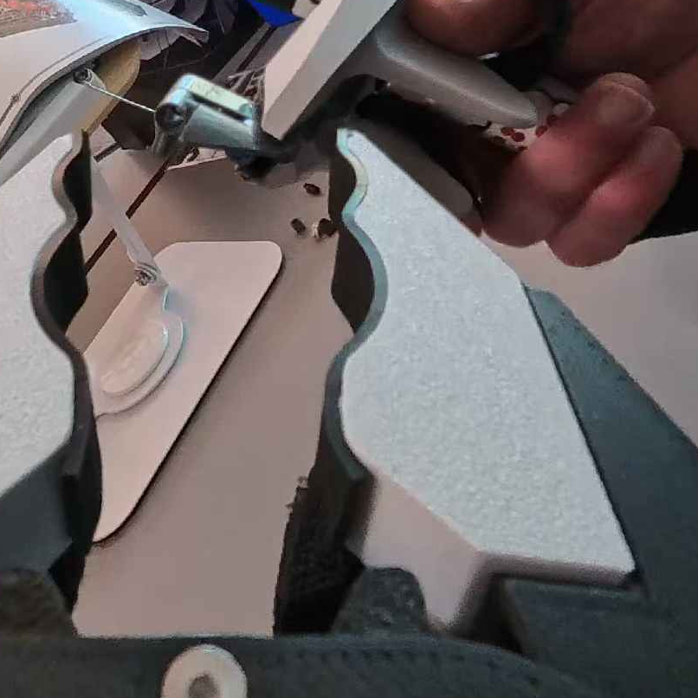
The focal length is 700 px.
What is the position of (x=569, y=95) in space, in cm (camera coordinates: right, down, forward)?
(6.5, -7.9, 21.8)

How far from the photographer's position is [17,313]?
8.2 cm

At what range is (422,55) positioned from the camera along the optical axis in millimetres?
169

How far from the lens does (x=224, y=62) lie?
30.90 inches

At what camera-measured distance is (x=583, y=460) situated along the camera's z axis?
0.260ft

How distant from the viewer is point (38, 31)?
378 millimetres

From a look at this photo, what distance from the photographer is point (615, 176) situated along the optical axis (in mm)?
216

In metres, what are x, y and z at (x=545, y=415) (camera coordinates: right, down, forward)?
(0.020, 0.006, 0.083)

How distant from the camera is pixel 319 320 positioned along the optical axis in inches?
16.41

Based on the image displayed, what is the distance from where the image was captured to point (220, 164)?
0.623 m

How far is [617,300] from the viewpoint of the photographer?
0.323 metres
